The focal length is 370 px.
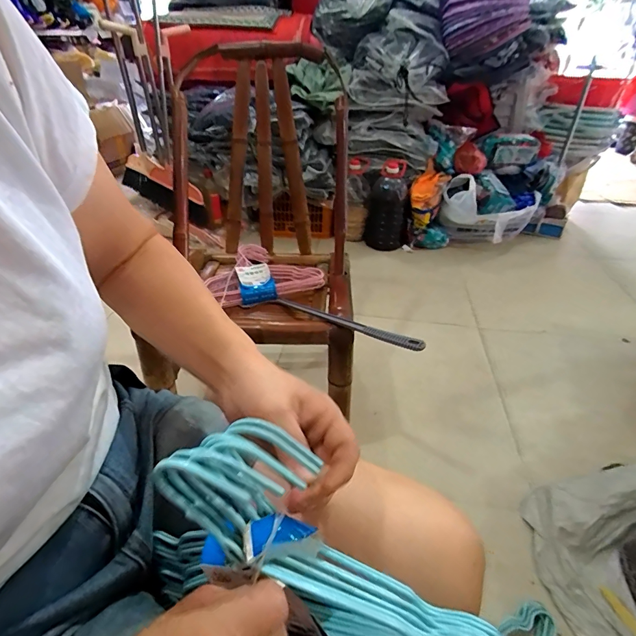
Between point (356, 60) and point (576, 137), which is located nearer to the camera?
point (356, 60)

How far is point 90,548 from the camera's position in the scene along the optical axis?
280 millimetres

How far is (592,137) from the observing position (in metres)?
1.73

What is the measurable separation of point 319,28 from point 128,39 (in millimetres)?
784

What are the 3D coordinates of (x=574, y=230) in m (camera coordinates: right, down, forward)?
(1.235, -0.421, 1.779)

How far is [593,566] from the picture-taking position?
2.106ft

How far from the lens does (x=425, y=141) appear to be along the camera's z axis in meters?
1.53

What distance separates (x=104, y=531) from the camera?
0.950ft

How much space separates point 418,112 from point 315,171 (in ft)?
1.69

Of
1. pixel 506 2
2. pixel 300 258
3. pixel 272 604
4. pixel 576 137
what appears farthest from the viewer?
pixel 576 137

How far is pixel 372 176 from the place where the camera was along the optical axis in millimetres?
1519

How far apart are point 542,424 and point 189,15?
2.23 m

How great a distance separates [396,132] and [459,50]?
0.45 m

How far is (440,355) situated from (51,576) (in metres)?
0.95

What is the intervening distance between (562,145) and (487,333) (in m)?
1.09

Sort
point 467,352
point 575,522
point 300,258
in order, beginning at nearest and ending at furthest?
1. point 575,522
2. point 300,258
3. point 467,352

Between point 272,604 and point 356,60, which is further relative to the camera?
point 356,60

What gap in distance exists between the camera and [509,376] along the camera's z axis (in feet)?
3.32

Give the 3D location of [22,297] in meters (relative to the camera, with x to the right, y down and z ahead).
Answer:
(-0.151, -0.010, 0.189)

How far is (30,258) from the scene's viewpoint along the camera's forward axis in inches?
7.52

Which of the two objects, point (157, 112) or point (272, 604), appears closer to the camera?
point (272, 604)

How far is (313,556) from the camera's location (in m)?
0.24

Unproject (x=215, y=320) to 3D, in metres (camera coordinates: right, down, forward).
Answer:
(-0.090, 0.002, 0.325)
